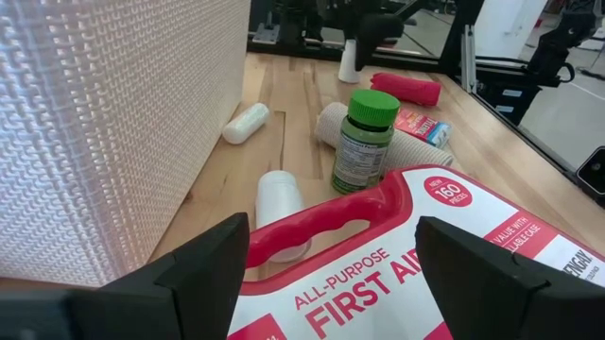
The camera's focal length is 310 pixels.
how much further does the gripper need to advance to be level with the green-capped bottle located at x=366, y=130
Roughly 22.0cm.
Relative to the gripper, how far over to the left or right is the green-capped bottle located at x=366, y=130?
Right by 5.3cm.
